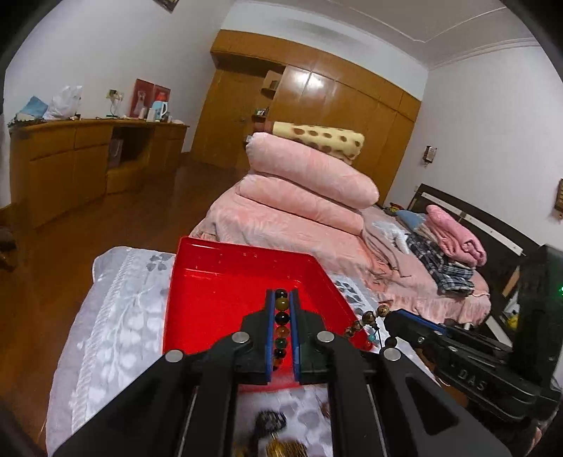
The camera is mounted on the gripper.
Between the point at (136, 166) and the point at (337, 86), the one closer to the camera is the point at (136, 166).
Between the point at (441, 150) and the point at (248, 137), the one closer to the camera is the point at (441, 150).
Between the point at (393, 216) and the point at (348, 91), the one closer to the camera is the point at (393, 216).
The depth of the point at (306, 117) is 2.89 meters.
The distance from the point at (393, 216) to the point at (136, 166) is 2.71 meters.
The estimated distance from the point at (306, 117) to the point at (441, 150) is 2.03 meters.
